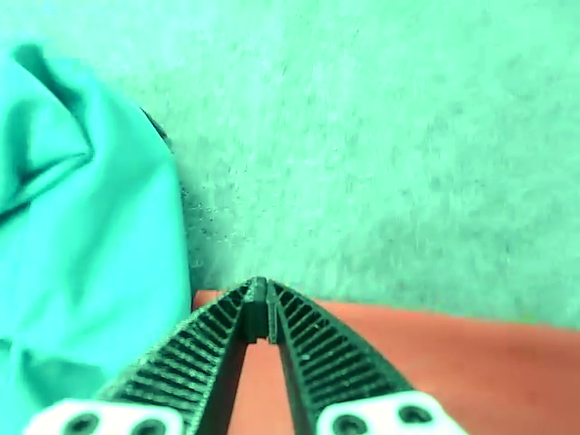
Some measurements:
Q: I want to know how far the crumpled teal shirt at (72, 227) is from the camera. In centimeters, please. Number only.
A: 16.7
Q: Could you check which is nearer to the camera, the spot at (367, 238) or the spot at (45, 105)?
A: spot at (45, 105)
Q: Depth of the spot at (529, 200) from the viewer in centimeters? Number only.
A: 22.0
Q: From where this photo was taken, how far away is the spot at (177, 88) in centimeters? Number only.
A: 22.9
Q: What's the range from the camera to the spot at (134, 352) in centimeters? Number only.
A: 17.7
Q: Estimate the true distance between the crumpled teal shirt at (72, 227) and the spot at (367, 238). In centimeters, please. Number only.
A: 13.9
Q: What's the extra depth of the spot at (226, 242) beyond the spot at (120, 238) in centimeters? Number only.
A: 4.0
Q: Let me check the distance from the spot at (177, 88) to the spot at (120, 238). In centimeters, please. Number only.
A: 9.6
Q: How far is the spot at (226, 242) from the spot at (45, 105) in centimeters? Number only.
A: 10.2
